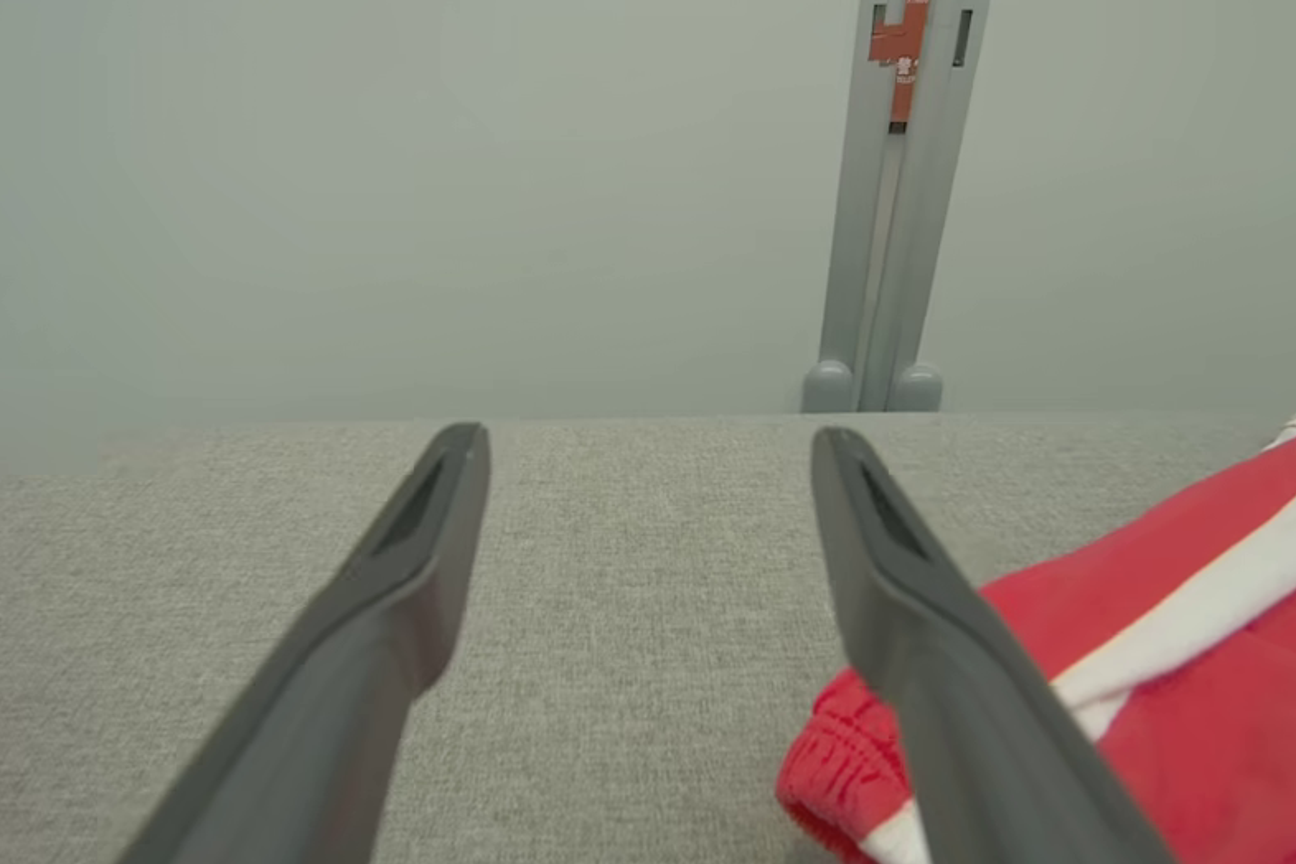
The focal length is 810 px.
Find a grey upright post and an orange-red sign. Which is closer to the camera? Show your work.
Grey upright post: at (909, 206), depth ~ 58.6 cm
Orange-red sign: at (902, 32), depth ~ 53.2 cm
Depths: 53.2 < 58.6
Closer to the camera: orange-red sign
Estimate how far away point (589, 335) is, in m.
0.641
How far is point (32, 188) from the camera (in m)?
0.576
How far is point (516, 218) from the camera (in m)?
0.593
